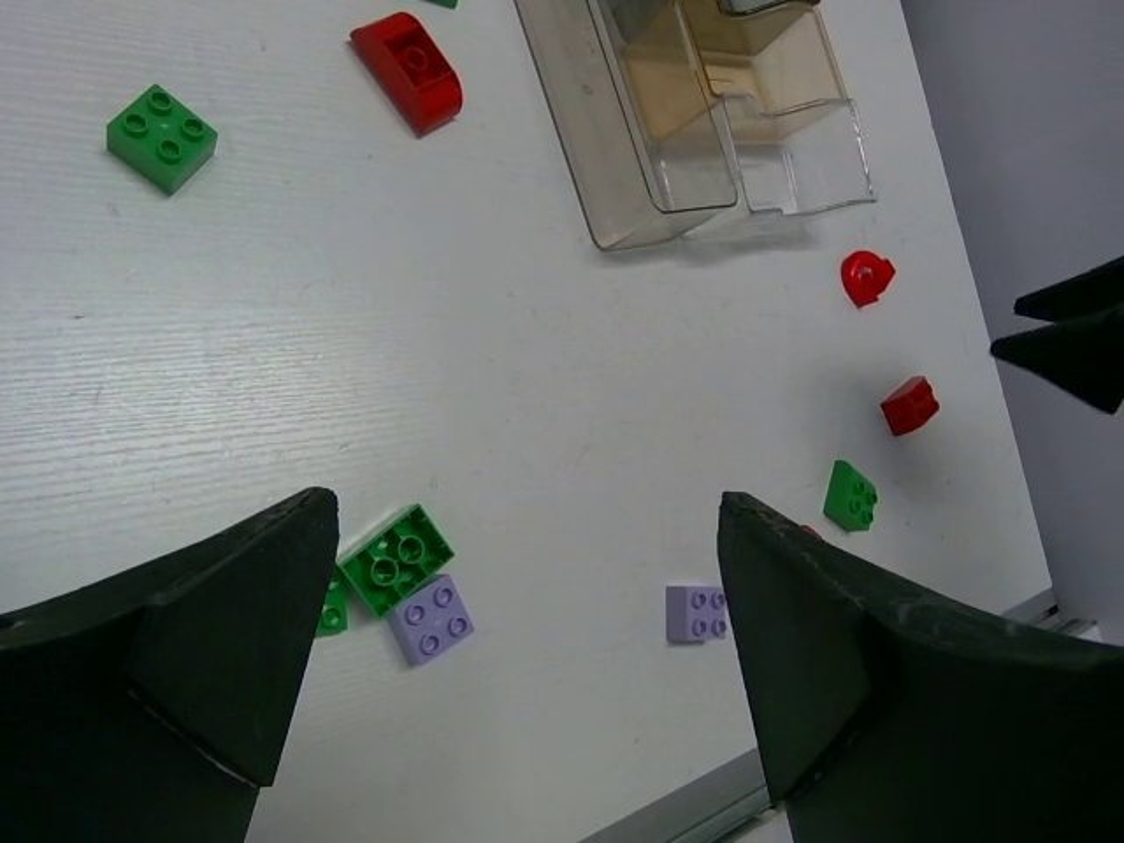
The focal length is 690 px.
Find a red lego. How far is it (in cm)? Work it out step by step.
Position in the image: (399, 53)
Edge pixels: (383, 89), (438, 49)
Apparent size = sqrt((438 - 383)^2 + (89 - 49)^2) = 68 px
True size ≈ 3.9 cm
Depth = focal length * true size / apparent size = 690 * 3.9 / 68 = 39.6 cm
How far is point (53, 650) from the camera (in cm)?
6.6
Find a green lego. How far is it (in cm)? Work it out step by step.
Position in the image: (153, 136)
Edge pixels: (136, 169), (185, 108)
Apparent size = sqrt((185 - 136)^2 + (169 - 108)^2) = 78 px
True size ≈ 3.5 cm
Depth = focal length * true size / apparent size = 690 * 3.5 / 78 = 31.0 cm
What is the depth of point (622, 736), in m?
0.392
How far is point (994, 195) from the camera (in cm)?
75.6
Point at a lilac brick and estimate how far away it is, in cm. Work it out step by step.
Position in the image: (431, 622)
Edge pixels: (399, 642), (461, 601)
Apparent size = sqrt((461 - 399)^2 + (642 - 601)^2) = 74 px
True size ≈ 3.4 cm
Depth = focal length * true size / apparent size = 690 * 3.4 / 74 = 31.7 cm
